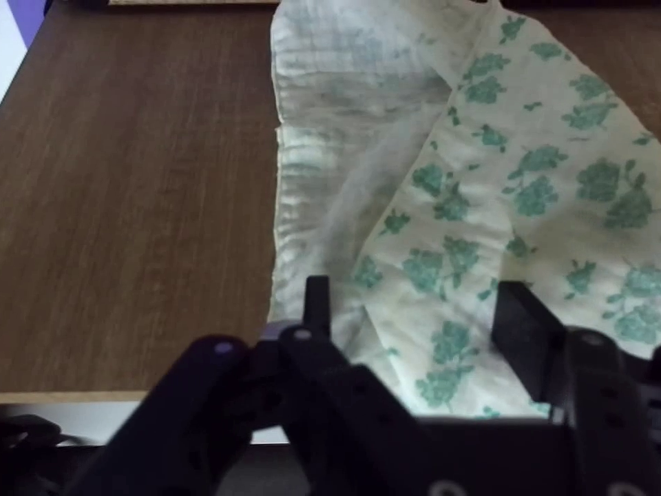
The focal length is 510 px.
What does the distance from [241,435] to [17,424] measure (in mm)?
558

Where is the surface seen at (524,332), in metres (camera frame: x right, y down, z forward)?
(0.055, 0.024, 0.145)

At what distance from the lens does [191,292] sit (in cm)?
19.0

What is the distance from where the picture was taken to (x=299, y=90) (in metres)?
0.249

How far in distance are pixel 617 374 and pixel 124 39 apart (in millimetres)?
284

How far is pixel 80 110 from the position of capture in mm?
246

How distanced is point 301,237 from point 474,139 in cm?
7.6

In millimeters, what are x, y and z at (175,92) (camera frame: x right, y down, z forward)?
(-78, -78, 254)

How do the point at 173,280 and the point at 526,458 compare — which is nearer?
the point at 526,458

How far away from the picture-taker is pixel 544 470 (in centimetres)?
8.5

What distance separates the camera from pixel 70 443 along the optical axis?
57.8 centimetres

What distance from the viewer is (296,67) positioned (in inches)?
10.04

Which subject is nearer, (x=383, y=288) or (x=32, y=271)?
(x=383, y=288)

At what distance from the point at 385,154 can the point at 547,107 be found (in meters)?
0.063

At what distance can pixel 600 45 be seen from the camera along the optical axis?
27.8 cm

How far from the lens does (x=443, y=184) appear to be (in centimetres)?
18.7

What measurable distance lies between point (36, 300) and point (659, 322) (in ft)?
0.718

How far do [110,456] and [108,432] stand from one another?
559 millimetres

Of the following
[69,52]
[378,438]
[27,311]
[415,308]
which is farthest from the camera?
[69,52]

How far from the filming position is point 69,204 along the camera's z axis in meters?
0.213

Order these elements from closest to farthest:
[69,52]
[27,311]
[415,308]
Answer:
[415,308]
[27,311]
[69,52]

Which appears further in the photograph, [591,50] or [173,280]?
[591,50]

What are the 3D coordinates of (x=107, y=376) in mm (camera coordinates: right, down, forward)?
(-77, 44, 172)
